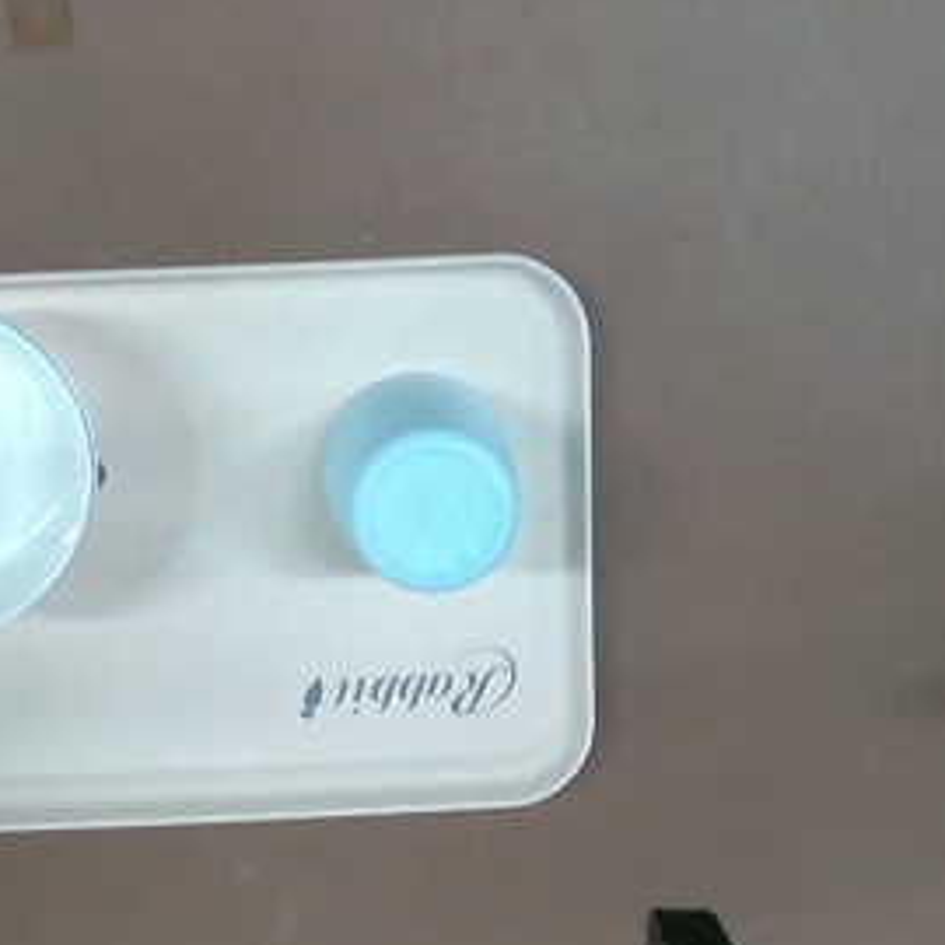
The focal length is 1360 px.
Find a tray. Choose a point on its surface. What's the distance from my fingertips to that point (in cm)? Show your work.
Where the fingertips would meet: pixel (251, 937), depth ≈ 16.4 cm
Tray: pixel (222, 670), depth ≈ 54.1 cm
Ahead = object depth − fingertip depth = 54.1 − 16.4 = 37.7 cm
Right of the fingertips ≈ -3.5 cm
Down from the fingertips ≈ 3.6 cm
Straight-line distance = √(ahead² + right² + down²) = √(37.7² + (-3.5)² + 3.6²) = 38.0 cm
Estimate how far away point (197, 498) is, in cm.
53.1
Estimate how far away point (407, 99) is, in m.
0.51
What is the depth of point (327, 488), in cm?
51.4
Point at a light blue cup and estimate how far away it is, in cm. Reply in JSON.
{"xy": [414, 463], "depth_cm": 41.6}
